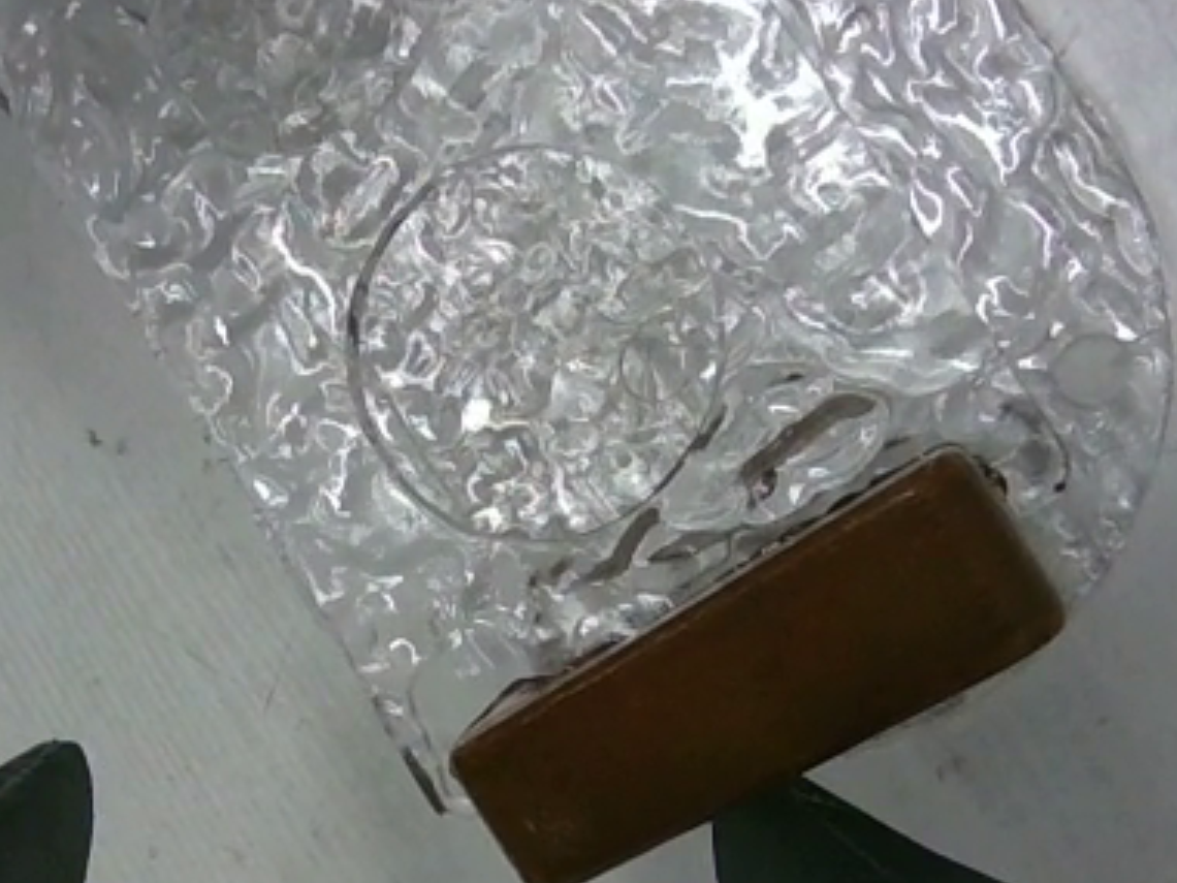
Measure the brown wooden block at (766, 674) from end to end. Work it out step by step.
True span ≈ 5.5 cm
Edges: (492, 830), (1018, 533)
Span in pixels = √((1018 − 492)² + (830 − 533)²) = 604 px
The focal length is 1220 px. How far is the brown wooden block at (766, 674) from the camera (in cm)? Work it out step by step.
Depth = focal length × true span ÷ span in pixels = 1220 × 5.5 ÷ 604 = 11.1 cm
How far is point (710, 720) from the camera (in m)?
0.113
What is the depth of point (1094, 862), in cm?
18.0
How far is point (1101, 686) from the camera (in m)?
0.175
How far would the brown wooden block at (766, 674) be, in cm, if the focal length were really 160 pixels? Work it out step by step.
Depth = focal length × true span ÷ span in pixels = 160 × 5.5 ÷ 604 = 1.5 cm
